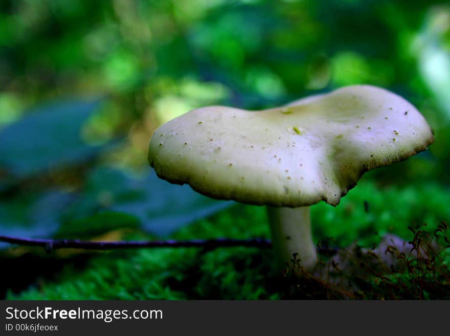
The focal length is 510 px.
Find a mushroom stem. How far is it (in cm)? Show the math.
Location: (292, 236)
Endpoints: (282, 207), (306, 269)
Size in pixels = sqrt((306 - 282)^2 + (269 - 207)^2) = 66 px
True size: about 1.9 cm
Distance from the camera = focal length * true size / size in pixels = 510 * 1.9 / 66 = 14.7 cm
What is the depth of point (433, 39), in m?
0.27
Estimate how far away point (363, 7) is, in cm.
27.4
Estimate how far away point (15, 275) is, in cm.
19.8
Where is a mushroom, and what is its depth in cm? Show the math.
Location: (289, 155)
Endpoints: (156, 173), (432, 136)
Size in pixels = sqrt((432 - 156)^2 + (173 - 136)^2) = 278 px
True size: about 6.8 cm
Distance from the camera = focal length * true size / size in pixels = 510 * 6.8 / 278 = 12.5 cm
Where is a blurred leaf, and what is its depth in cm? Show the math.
Location: (144, 201)
Endpoints: (83, 193), (228, 205)
Size in pixels = sqrt((228 - 83)^2 + (205 - 193)^2) = 145 px
True size: about 5.7 cm
Distance from the camera = focal length * true size / size in pixels = 510 * 5.7 / 145 = 20.0 cm
